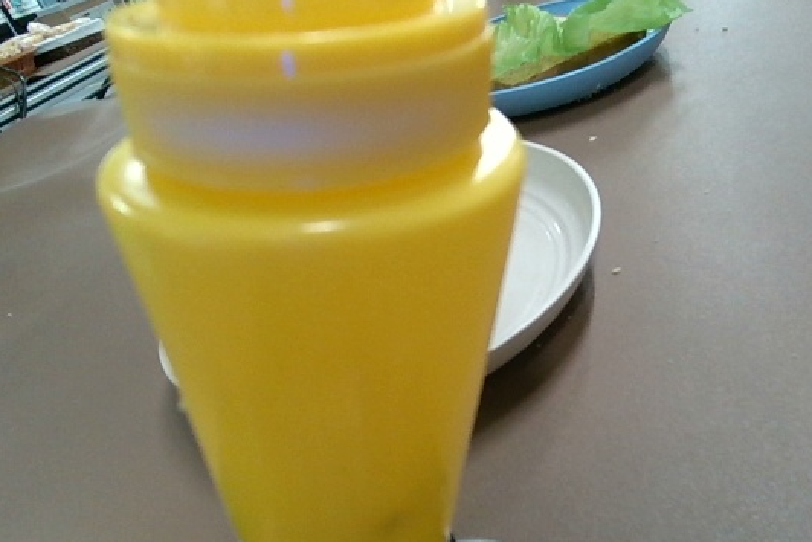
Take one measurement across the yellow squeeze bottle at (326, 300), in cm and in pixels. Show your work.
Actual span ≈ 3.7 cm
Opposite edges: (140, 290), (493, 310)
Span in the image = sqrt((493 - 140)^2 + (310 - 290)^2) = 354 px
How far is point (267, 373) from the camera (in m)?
0.058
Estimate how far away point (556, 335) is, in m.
0.221
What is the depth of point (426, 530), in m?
0.083
